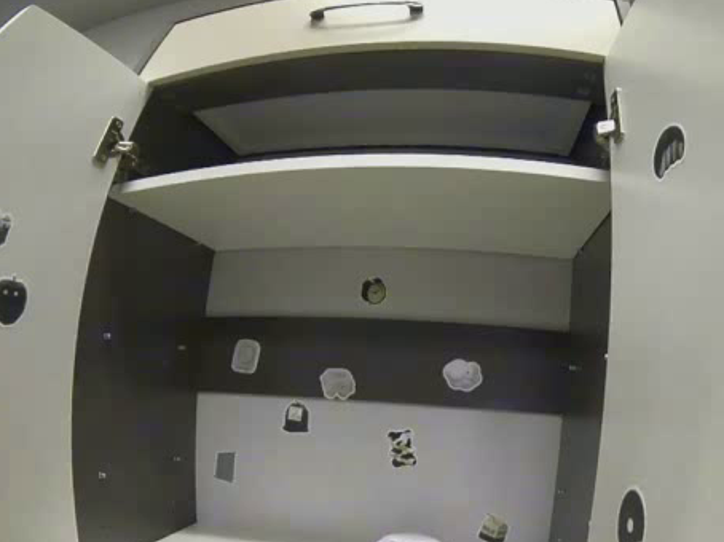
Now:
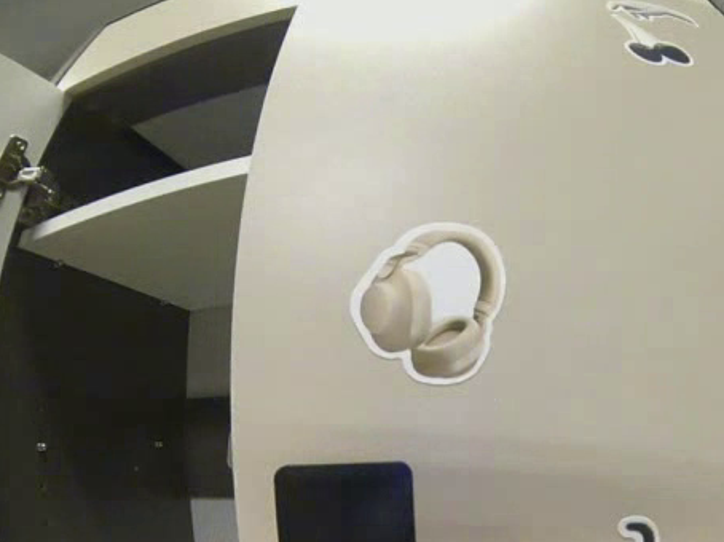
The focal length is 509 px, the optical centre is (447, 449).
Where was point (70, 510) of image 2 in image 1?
[115, 387]
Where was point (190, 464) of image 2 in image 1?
[204, 366]
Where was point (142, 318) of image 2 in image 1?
[185, 248]
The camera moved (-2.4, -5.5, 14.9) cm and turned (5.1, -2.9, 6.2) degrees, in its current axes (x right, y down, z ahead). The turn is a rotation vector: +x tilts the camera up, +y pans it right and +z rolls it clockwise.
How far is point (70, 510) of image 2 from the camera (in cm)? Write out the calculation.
Same point in image 1: (115, 387)
Lens distortion: too large to triangulate
Estimated depth ~ 34.5 cm
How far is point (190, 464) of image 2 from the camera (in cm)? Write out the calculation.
Same point in image 1: (204, 366)
Lens distortion: too large to triangulate
Estimated depth ~ 53.3 cm
